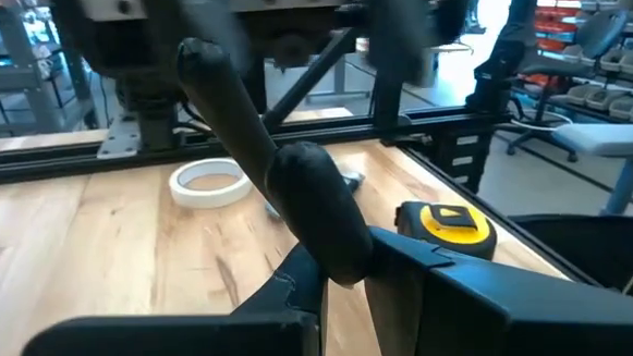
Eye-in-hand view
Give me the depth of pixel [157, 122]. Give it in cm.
49.0 centimeters from the camera.
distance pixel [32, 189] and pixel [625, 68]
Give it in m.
Straight line: 3.501 meters.
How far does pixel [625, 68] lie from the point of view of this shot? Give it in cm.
The camera is 257.5 centimeters from pixel [625, 68].
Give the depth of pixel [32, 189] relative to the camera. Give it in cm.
Around 43.7 centimeters.
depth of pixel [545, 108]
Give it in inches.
Somewhere near 107.5 inches.
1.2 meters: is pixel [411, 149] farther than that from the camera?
No.
